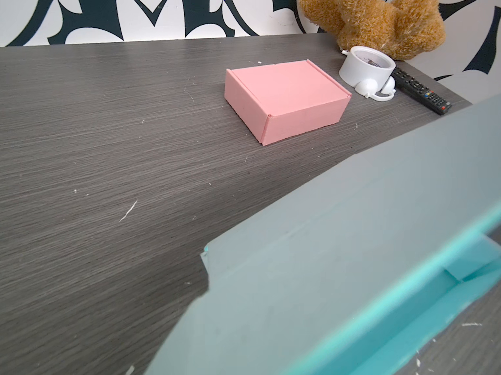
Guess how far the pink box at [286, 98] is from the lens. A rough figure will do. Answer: About 11 in from the camera.
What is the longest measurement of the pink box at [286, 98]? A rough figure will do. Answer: Looks like 7 in.
